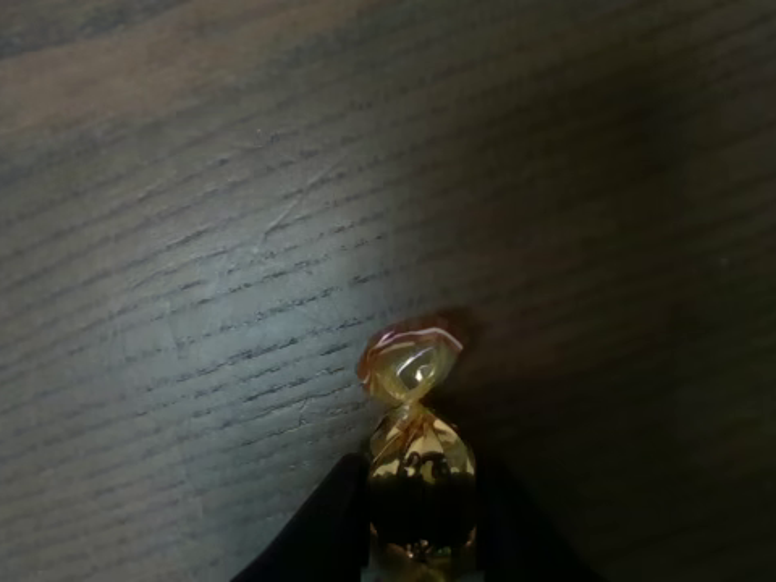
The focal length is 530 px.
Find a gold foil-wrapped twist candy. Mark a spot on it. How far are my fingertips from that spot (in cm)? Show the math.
Where the fingertips would meet: pixel (433, 459), depth ≈ 9.9 cm
Gold foil-wrapped twist candy: pixel (422, 466), depth ≈ 8.6 cm
Ahead = object depth − fingertip depth = 8.6 − 9.9 = -1.3 cm
Right of the fingertips ≈ -0.2 cm
Down from the fingertips ≈ -0.3 cm
Total distance = √(ahead² + right² + down²) = √((-1.3)² + (-0.2)² + (-0.3)²) = 1.3 cm
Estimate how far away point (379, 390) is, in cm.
9.4
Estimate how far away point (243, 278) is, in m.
0.096
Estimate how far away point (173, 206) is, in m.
0.095
